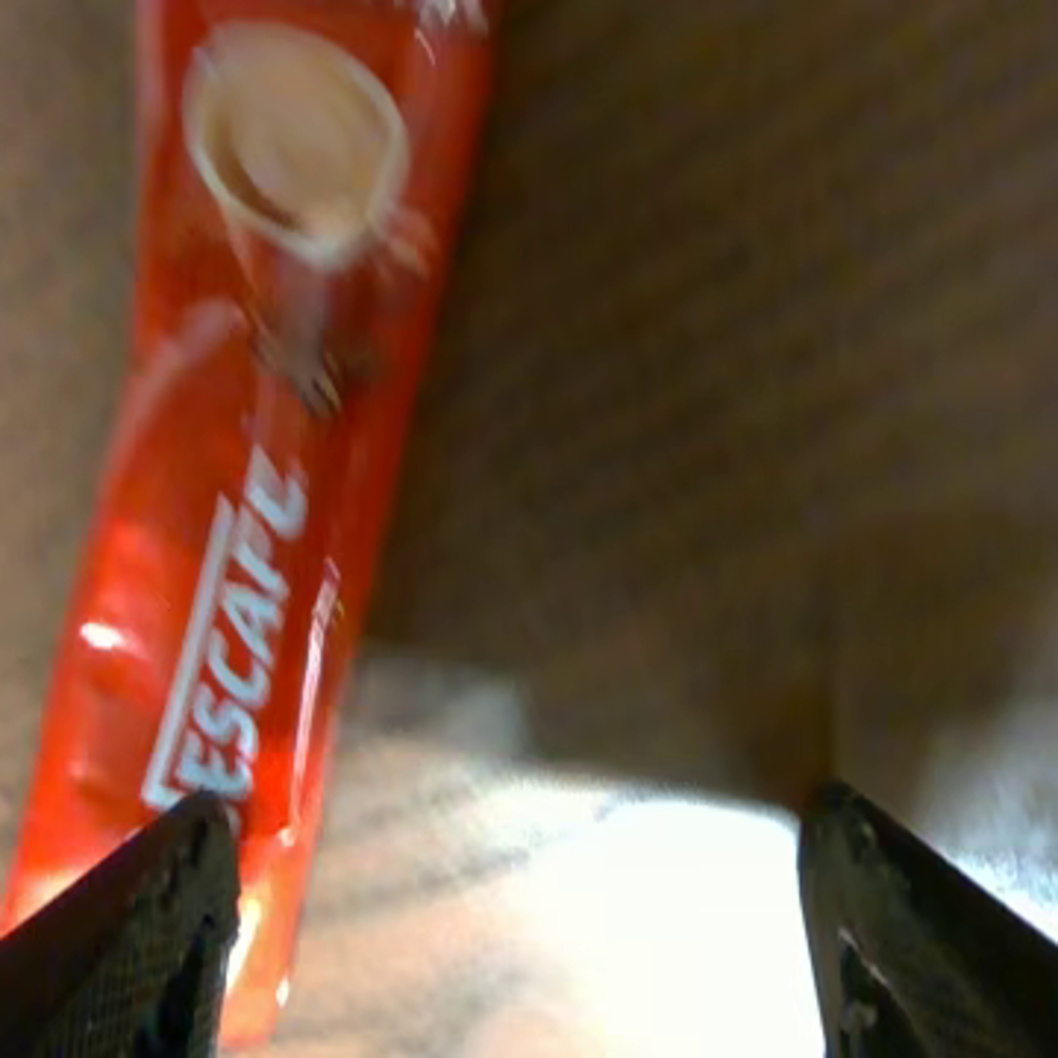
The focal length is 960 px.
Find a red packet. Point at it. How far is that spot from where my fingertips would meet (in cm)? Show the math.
Where the fingertips would meet: at (500, 875), depth ≈ 9.5 cm
Red packet: at (312, 98), depth ≈ 7.5 cm
Ahead = object depth - fingertip depth = 7.5 - 9.5 = -2.0 cm
Right of the fingertips ≈ -1.5 cm
Down from the fingertips ≈ -6.9 cm
Straight-line distance = √(ahead² + right² + down²) = √((-2.0)² + (-1.5)² + (-6.9)²) = 7.3 cm
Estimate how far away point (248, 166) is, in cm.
7.7
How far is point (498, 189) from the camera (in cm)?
8.3
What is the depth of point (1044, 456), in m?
0.08
